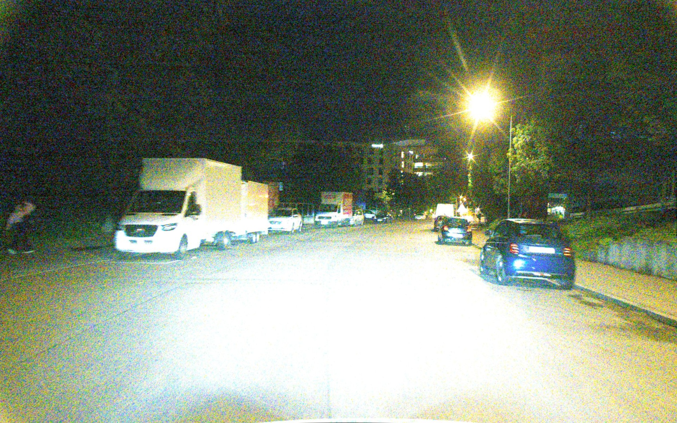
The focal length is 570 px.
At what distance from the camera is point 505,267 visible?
1316 cm

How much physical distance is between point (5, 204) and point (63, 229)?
210cm

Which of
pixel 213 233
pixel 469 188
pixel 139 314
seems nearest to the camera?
pixel 139 314

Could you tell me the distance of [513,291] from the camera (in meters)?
12.2

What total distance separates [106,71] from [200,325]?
15808mm

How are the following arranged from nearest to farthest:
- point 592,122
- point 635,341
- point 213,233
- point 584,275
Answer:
point 635,341
point 584,275
point 213,233
point 592,122

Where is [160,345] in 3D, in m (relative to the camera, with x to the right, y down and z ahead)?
(-2.12, 1.51, 6.57)

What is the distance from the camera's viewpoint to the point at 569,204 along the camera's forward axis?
74.2 m

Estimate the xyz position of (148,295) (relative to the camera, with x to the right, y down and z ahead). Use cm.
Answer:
(-352, 150, 1024)

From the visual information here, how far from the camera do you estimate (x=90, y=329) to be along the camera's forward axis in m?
7.34

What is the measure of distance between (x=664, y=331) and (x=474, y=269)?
8517mm

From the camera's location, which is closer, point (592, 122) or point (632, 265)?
point (632, 265)

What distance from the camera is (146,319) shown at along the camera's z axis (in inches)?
316

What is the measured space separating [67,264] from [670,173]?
46513 mm

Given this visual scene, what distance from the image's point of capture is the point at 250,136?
118 ft

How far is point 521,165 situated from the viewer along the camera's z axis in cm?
3573

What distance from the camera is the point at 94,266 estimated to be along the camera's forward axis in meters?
15.6

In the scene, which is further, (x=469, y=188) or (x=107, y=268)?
(x=469, y=188)

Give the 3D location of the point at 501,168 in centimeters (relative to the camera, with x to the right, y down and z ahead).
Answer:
(1258, -302, 4550)

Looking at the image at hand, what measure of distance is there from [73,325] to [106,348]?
1.49 metres

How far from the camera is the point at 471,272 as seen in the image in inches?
625

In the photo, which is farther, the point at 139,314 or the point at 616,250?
the point at 616,250

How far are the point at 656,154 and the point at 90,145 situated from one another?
142ft
